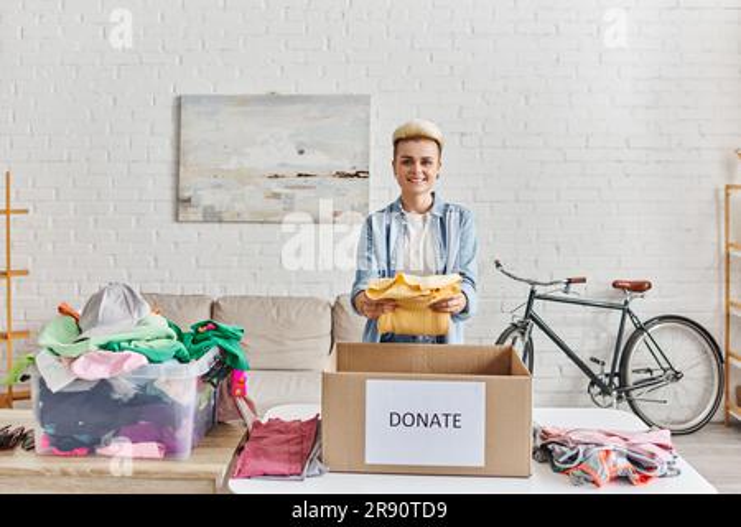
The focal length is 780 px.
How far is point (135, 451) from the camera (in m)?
1.34
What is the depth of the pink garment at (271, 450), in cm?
141.2
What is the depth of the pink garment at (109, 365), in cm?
129.2
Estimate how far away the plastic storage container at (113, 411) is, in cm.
133.7
